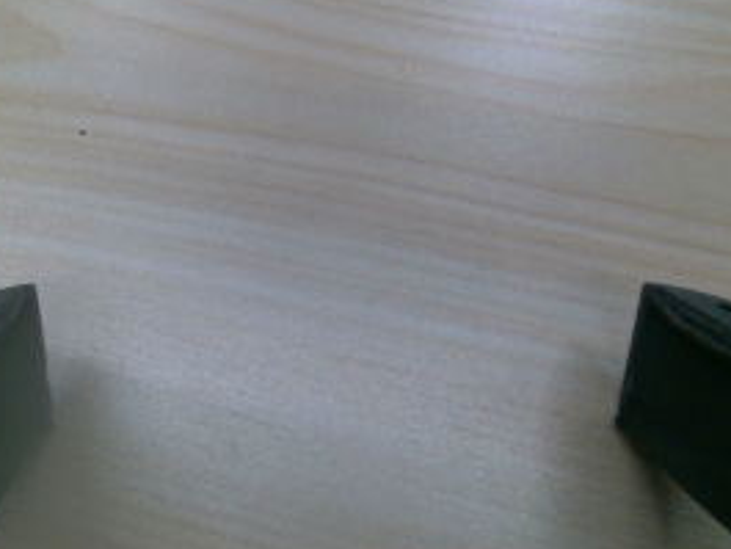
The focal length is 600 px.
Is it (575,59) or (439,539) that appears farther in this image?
(575,59)

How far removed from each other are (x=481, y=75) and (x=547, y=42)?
0.020 metres

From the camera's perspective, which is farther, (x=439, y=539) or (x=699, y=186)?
(x=699, y=186)

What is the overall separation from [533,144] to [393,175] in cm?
3.1

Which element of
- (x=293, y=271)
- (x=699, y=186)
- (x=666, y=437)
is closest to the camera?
(x=666, y=437)

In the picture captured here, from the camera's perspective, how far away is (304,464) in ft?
0.310

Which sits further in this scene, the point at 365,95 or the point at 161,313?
the point at 365,95

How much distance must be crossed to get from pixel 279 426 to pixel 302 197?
0.146 feet

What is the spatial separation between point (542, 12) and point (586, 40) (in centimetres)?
1.2

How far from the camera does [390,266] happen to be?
112 millimetres

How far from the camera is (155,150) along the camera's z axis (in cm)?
11.6

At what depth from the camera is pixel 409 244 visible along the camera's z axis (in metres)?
0.115

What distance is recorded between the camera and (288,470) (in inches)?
3.68

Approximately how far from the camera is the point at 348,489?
94 mm

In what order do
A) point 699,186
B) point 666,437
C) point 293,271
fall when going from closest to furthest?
point 666,437 < point 293,271 < point 699,186

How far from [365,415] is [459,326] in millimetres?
23

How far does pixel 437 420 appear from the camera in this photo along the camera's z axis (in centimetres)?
10.1

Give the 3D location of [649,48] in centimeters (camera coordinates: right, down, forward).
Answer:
(6.3, -5.1, 14.6)

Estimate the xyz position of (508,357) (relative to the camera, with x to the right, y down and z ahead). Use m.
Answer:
(0.024, 0.014, 0.107)

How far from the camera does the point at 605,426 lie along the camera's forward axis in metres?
0.104

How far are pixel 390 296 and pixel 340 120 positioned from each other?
0.041 metres

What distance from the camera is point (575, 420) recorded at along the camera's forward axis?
0.104m

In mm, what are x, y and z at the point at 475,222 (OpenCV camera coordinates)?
(20, -10, 119)
